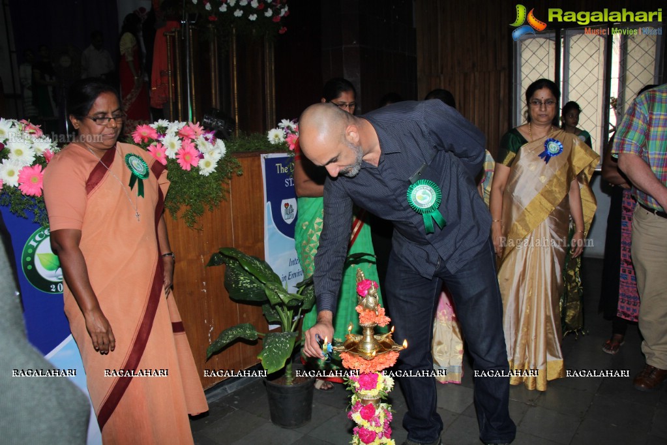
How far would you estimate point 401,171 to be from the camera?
6.80 feet

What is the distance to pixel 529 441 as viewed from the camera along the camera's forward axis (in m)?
2.66

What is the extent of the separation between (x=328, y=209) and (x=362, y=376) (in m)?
0.74

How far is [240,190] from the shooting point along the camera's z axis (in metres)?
3.36

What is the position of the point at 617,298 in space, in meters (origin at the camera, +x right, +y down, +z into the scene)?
(2.11, 0.56, 3.80)

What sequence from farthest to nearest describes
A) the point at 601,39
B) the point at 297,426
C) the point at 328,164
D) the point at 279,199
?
the point at 601,39
the point at 279,199
the point at 297,426
the point at 328,164

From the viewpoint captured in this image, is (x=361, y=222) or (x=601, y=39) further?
(x=601, y=39)

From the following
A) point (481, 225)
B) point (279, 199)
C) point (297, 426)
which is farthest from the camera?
point (279, 199)

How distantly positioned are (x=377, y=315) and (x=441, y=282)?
0.75m

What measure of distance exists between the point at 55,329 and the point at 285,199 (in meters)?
1.73

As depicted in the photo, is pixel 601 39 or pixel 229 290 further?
pixel 601 39

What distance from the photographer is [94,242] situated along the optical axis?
2.17 metres

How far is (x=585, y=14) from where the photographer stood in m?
5.77

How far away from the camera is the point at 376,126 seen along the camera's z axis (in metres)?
2.08

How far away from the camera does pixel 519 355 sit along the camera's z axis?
330 centimetres

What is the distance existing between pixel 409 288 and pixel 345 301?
0.92 metres

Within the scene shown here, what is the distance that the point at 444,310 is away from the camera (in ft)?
11.1

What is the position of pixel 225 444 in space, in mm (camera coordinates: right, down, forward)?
(-581, 1191, 2740)

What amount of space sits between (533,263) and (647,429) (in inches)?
42.1

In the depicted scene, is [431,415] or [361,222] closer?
[431,415]

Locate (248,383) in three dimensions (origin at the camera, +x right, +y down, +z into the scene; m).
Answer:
(-0.58, 1.10, 3.47)

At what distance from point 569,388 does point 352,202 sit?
205 cm

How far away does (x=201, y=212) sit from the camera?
9.94ft
